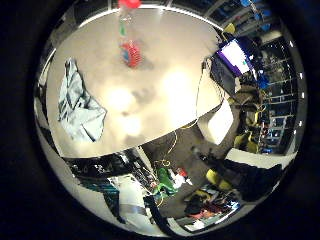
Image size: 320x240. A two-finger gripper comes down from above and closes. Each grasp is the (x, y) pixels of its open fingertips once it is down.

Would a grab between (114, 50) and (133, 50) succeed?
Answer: No

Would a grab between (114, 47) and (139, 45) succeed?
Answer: Yes

